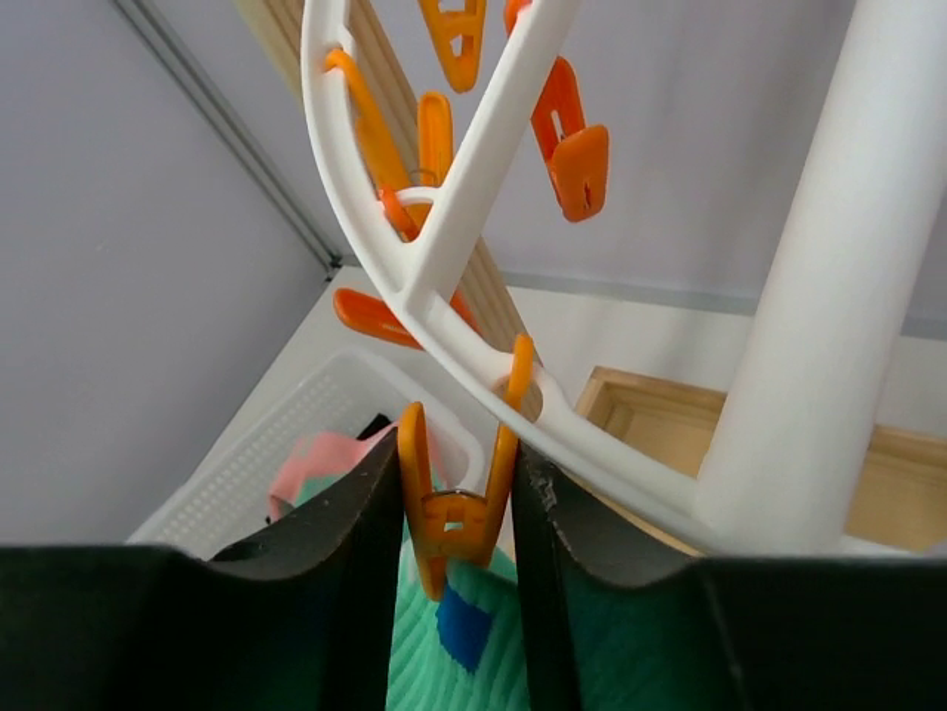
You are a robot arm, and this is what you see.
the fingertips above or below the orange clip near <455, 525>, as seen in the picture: above
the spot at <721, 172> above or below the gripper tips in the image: above
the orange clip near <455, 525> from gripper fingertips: 2.8 centimetres
